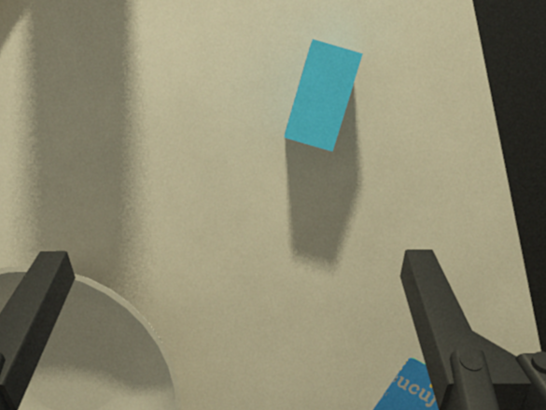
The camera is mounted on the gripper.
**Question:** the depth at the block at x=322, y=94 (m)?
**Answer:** 0.249 m.

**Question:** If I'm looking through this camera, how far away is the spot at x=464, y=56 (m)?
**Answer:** 0.281 m.

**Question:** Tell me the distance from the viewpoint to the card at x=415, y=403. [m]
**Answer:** 0.319 m.

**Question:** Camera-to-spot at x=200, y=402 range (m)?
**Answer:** 0.324 m.

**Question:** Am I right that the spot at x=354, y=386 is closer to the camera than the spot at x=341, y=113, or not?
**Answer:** No.

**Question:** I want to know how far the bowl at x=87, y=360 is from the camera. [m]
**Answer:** 0.317 m.

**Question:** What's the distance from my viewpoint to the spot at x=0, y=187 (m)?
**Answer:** 0.302 m.

